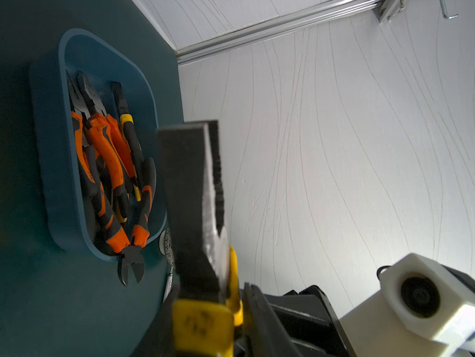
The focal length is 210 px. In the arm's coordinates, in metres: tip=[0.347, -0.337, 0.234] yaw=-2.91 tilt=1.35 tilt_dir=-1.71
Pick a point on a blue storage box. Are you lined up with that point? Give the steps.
Blue storage box: at (83, 53)
Spot straight below the gripper: (217, 296)
Offset right in the picture: about -0.084 m
Offset up in the picture: about 0.285 m
Picture right, in the arm's axes = (cos(yaw), sin(yaw)) = (cos(-2.91), sin(-2.91)) = (-0.973, -0.230)
Picture up, in the arm's axes = (-sin(yaw), cos(yaw)) = (0.230, -0.973)
Move = offset right * picture right + offset up * picture up = -0.084 * (-0.973, -0.230) + 0.285 * (0.230, -0.973) = (0.147, -0.258) m
Target = tip + move = (0.347, -0.337) + (0.147, -0.258) = (0.494, -0.595) m
Length of the move = sqrt(0.147^2 + (-0.258)^2) = 0.297 m
Lined up (within 0.02 m)? 0.297 >= 0.02, so no
